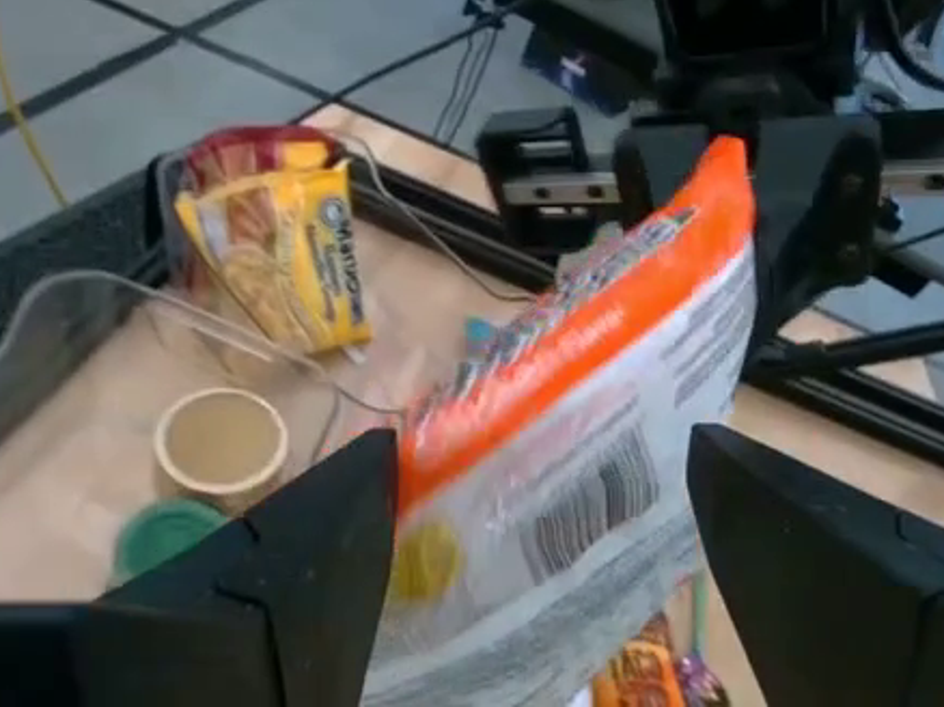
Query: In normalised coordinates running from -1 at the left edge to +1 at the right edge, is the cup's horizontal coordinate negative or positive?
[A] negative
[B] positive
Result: [A]
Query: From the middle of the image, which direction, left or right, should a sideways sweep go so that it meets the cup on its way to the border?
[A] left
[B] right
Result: [A]
